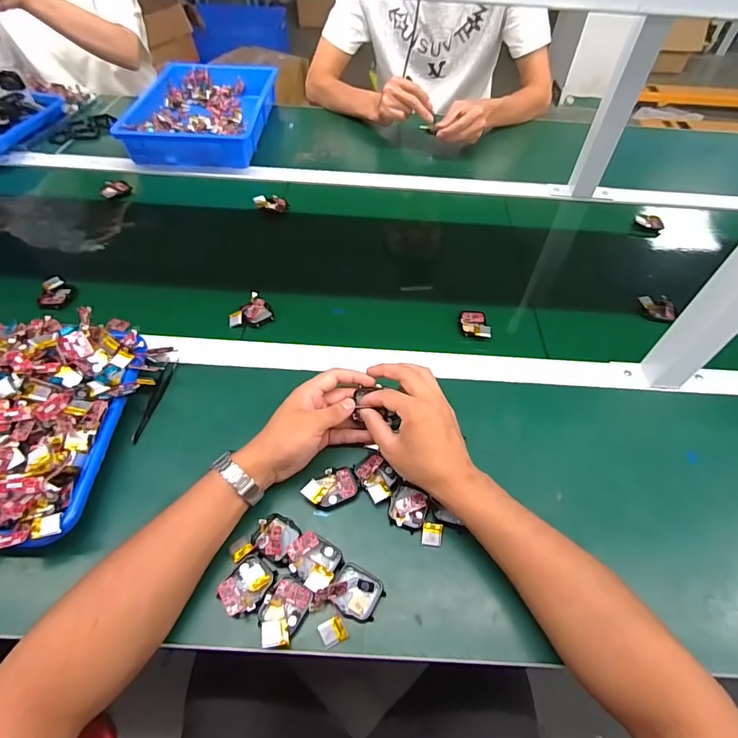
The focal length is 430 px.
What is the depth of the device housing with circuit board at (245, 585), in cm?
39.2
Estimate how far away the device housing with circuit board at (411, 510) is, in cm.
44.4
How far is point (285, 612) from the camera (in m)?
0.379
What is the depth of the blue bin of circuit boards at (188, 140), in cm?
90.2
